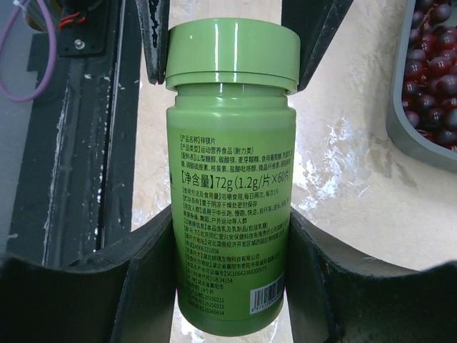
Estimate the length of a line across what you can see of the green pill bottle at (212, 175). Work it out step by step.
Physical size ≈ 4.4 cm
Opposite edges: (170, 173), (291, 180)
Size in the image = sqrt((291 - 170)^2 + (180 - 173)^2) = 121 px
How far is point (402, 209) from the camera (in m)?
0.316
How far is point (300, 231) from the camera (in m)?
0.105
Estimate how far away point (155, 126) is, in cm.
37.1
